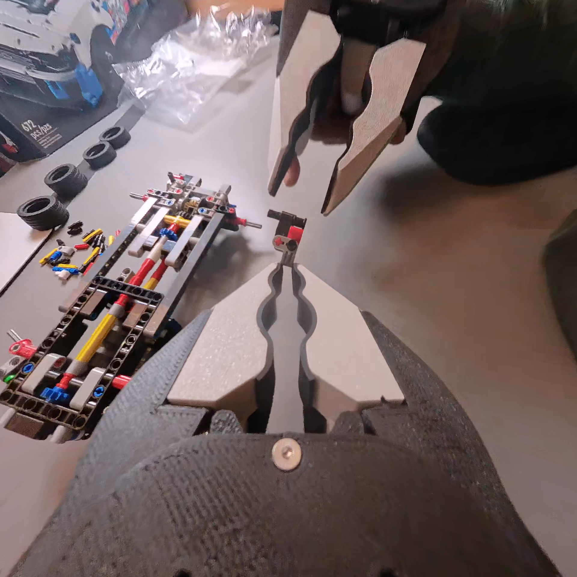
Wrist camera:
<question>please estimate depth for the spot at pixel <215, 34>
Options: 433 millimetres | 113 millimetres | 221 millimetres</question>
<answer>433 millimetres</answer>
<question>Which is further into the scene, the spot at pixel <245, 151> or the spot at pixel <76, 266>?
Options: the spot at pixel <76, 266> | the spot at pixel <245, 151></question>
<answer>the spot at pixel <245, 151></answer>
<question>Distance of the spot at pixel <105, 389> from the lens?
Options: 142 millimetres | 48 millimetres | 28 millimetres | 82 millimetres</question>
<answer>142 millimetres</answer>
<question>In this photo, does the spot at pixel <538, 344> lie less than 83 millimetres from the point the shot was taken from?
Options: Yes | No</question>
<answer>No</answer>
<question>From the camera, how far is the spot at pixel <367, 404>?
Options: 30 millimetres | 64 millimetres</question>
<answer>64 millimetres</answer>
